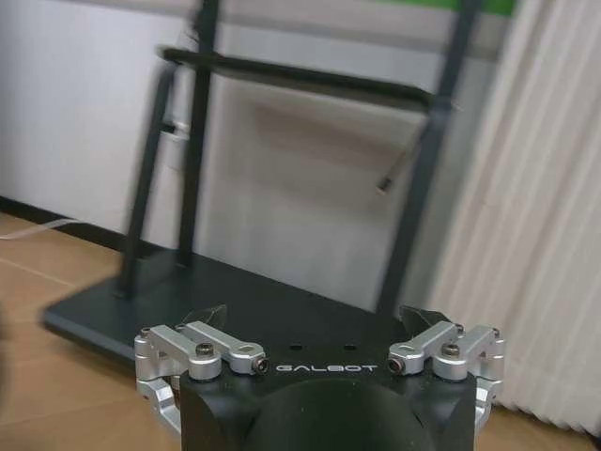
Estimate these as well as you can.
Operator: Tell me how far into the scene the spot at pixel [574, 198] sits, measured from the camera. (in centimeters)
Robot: 64.8 centimeters
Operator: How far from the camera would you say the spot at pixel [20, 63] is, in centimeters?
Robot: 111.1 centimeters
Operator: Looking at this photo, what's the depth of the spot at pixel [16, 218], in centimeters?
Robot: 124.5 centimeters
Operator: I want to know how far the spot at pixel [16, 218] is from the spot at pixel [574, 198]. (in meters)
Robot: 1.571 meters
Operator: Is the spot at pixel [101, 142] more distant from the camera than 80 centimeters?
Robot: yes
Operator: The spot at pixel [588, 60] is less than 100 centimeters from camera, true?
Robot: yes
